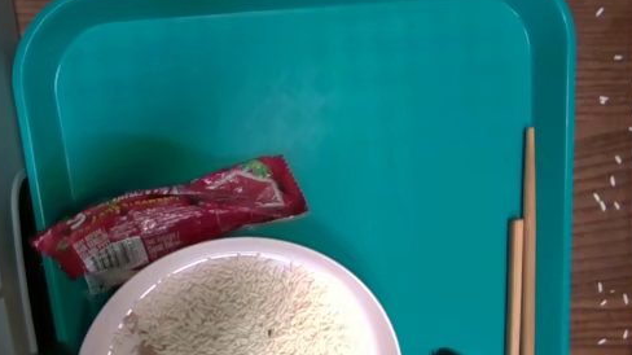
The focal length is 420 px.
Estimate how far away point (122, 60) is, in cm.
22.5
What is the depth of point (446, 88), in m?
0.246
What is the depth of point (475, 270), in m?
0.265
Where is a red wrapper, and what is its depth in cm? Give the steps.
Pixel: (150, 222)
Edges: (53, 257), (292, 177)
Size in pixels = √((292 − 53)² + (257 − 177)²) = 252 px
True size ≈ 13.2 cm
Distance = focal length × true size / size in pixels = 420 × 13.2 / 252 = 22.0 cm
